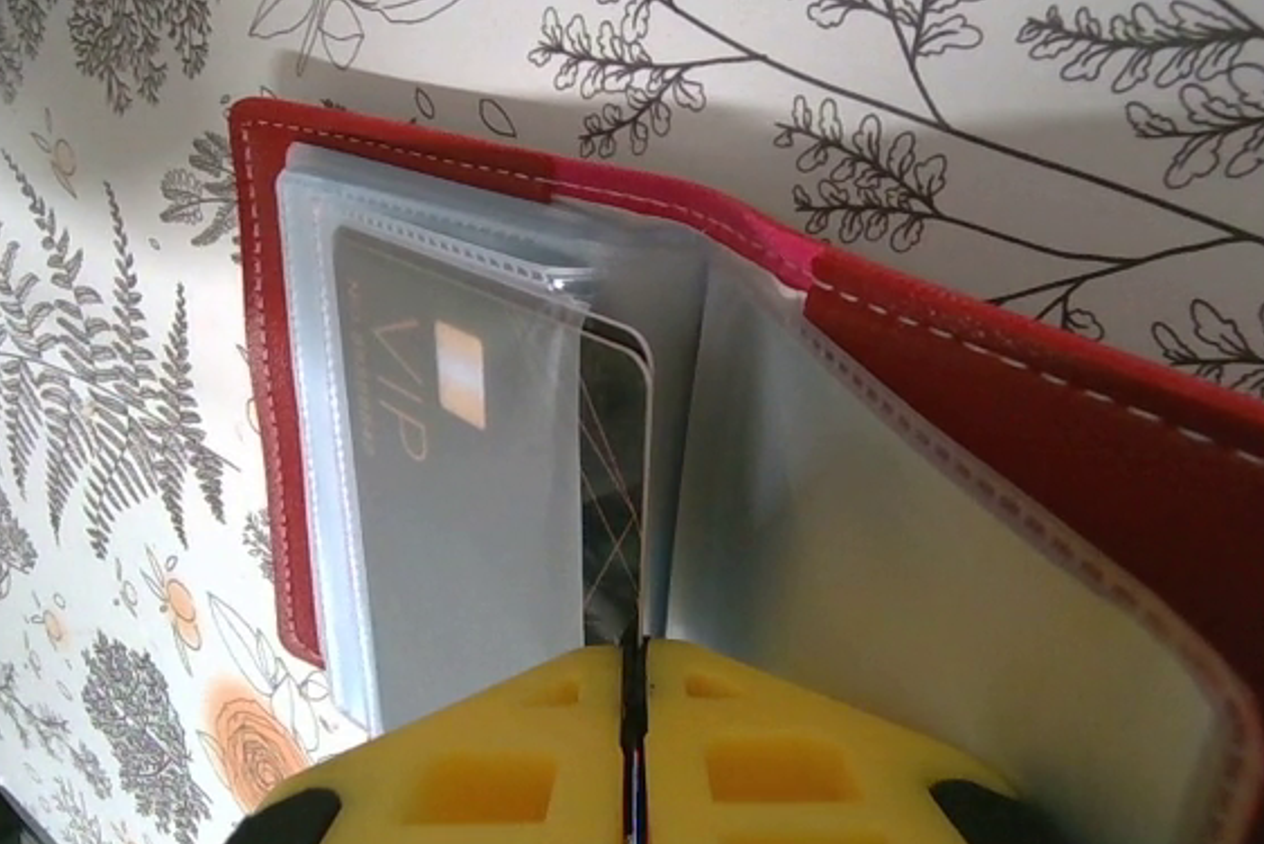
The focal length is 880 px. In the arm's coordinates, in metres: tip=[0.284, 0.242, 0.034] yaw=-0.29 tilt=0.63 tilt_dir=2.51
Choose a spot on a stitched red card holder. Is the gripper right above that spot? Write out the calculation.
Stitched red card holder: at (1195, 485)
Spot straight below the gripper: (673, 646)
Error right in the image ≈ 0.047 m
Error up in the image ≈ 0.033 m
Image right, in the arm's axes = (cos(yaw), sin(yaw)) = (cos(-0.29), sin(-0.29)) = (0.958, -0.286)
Image up, in the arm's axes = (-sin(yaw), cos(yaw)) = (0.286, 0.958)
Move = error right × image right + error up × image up = 0.047 × (0.958, -0.286) + 0.033 × (0.286, 0.958) = (0.054, 0.018) m
New position = tip + move = (0.284, 0.242) + (0.054, 0.018) = (0.338, 0.260) m
Distance to move = √(0.054² + 0.018²) = 0.057 m
Lined up (within 0.02 m)? 0.057 ≥ 0.02, so no
